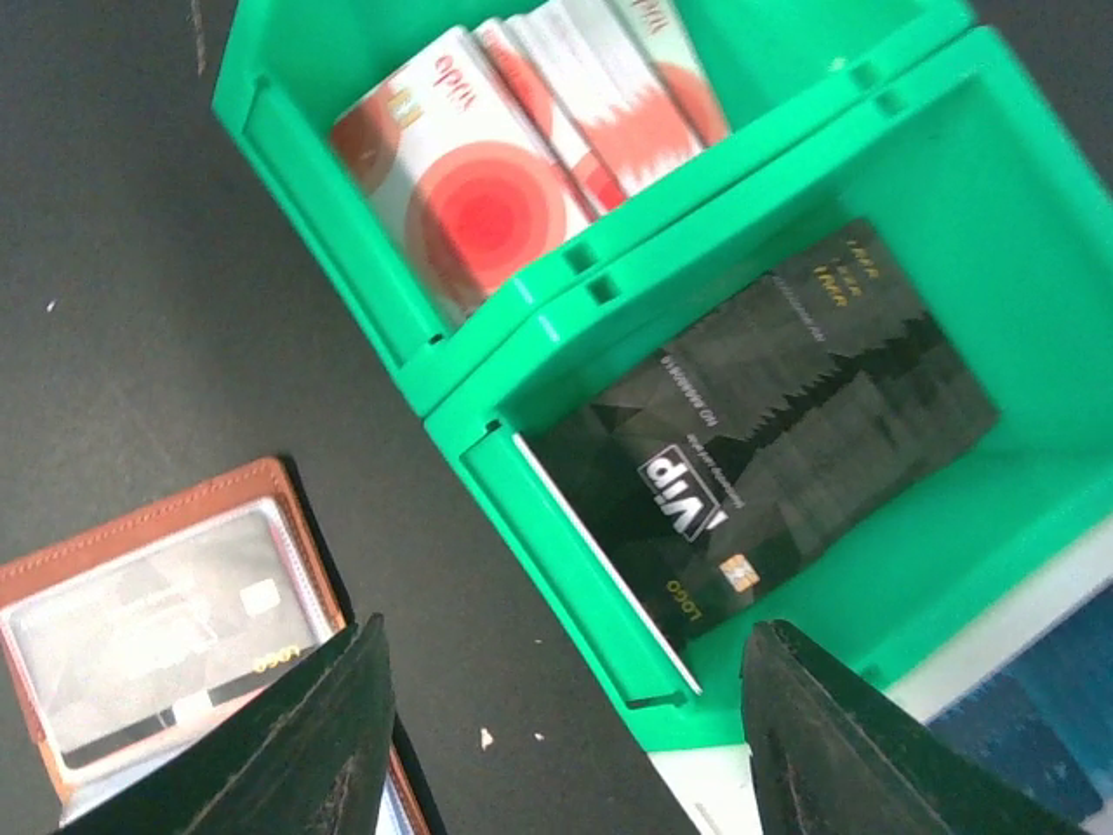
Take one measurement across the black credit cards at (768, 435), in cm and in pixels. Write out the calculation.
True size ~ 8.5 cm
Opposite edges: (693, 326), (839, 538)
Apparent size = sqrt((839 - 693)**2 + (538 - 326)**2) = 257 px
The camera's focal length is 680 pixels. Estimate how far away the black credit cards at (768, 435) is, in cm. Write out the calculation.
Distance from the camera = focal length * true size / apparent size = 680 * 8.5 / 257 = 22.5 cm
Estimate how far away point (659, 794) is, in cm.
23.1
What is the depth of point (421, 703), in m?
0.23
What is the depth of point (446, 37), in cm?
22.4
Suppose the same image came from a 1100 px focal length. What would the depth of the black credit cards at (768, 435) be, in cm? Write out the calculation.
Distance from the camera = focal length * true size / apparent size = 1100 * 8.5 / 257 = 36.4 cm
